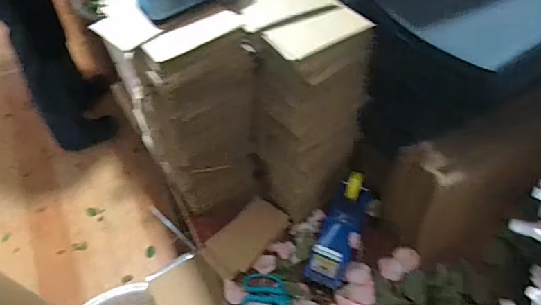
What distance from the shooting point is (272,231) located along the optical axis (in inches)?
31.02

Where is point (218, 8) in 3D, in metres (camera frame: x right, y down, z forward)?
(-0.079, -0.218, 0.614)

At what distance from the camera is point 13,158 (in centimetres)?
198.8

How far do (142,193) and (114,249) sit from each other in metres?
0.281

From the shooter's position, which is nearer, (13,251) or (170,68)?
(170,68)

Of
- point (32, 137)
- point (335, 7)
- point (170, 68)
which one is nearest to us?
point (170, 68)

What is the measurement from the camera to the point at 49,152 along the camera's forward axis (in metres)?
2.050

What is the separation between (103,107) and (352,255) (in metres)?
1.742

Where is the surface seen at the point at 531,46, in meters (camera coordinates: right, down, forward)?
(0.321, -0.131, 0.524)

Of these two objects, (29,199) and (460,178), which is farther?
(29,199)

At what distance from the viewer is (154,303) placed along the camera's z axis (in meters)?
0.867

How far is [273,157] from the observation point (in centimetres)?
80.0

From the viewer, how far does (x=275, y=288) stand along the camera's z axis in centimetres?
73.6

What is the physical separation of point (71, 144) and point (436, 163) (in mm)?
1950

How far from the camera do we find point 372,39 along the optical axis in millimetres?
626

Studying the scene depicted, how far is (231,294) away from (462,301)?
38.4cm

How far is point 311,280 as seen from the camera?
742 millimetres

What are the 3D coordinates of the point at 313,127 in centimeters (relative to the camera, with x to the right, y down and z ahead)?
(6.8, -4.1, 66.2)

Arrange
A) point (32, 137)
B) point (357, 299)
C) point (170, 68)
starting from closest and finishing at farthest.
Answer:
point (170, 68)
point (357, 299)
point (32, 137)

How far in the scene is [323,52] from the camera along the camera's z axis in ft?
1.907

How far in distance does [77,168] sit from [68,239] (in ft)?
1.559

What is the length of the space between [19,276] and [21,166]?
549 millimetres

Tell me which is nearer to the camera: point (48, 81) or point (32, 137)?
point (48, 81)
